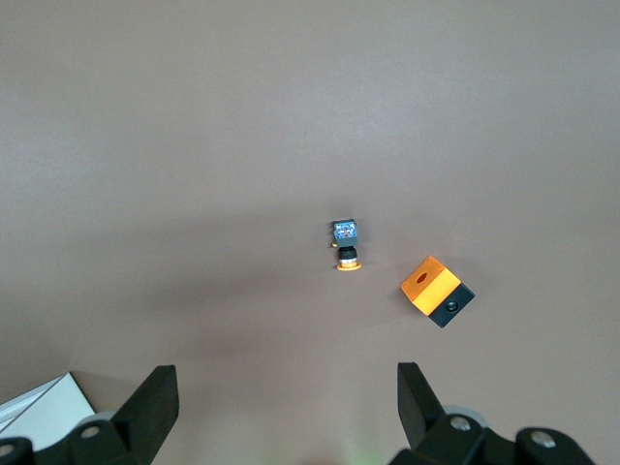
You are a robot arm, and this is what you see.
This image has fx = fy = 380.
Estimate how far from the lens the spot at column 110, row 250 is. Answer in centimeters. Digits only.
Answer: 60.2
How long would a straight line from the spot at column 502, row 24 to the spot at column 512, row 108 be in centimeters? Digits only.
Answer: 11.9
the spot at column 434, row 89 further than 28 centimetres from cam
(yes/no)
Answer: Yes.
Between the spot at column 512, row 108 and the spot at column 525, row 395, which is nearer the lens?
Answer: spot at column 512, row 108
Work out how far the spot at column 345, row 218 is from the camera's viewpoint. Answer in centimeters. Digits only.
Answer: 59.7
What distance is the spot at column 502, row 24 from the camera at in centimeters? Digits only.
Answer: 53.8
Depth to the spot at column 15, row 299, please. Answer in centimeters. Digits only.
Answer: 61.8
